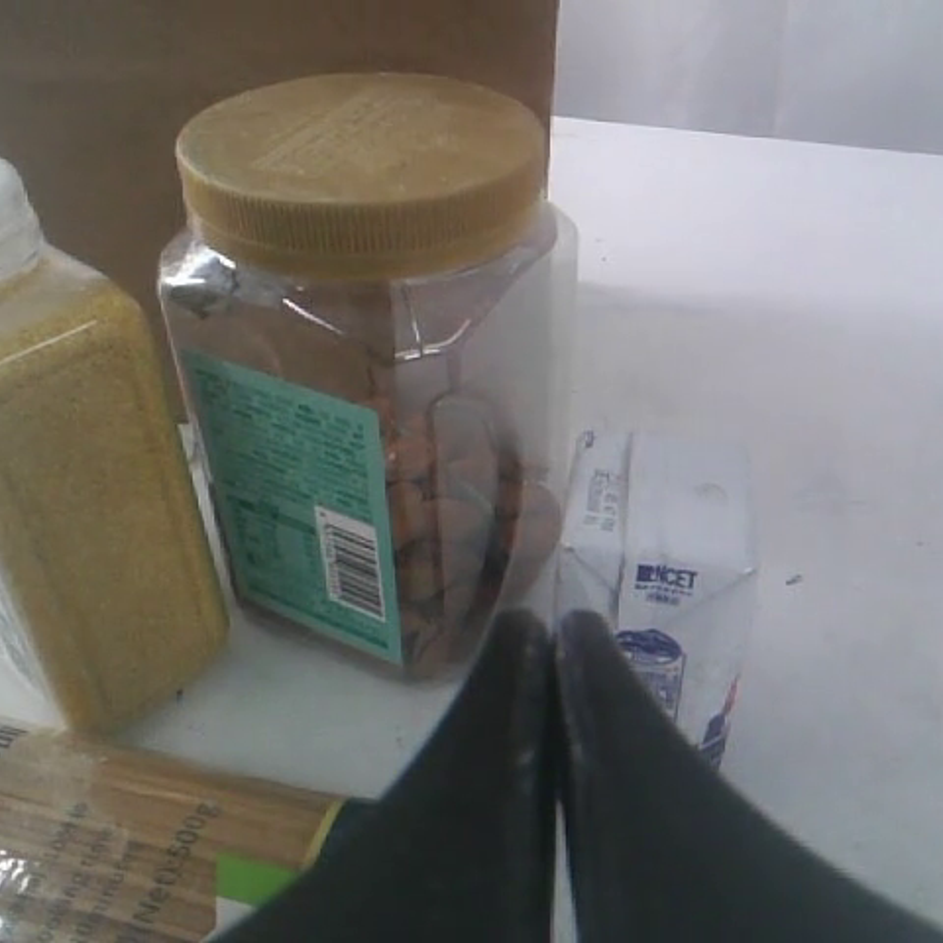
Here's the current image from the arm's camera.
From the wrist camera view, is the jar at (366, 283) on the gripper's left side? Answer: Yes
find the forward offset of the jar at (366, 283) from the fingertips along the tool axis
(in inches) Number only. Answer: 5.2
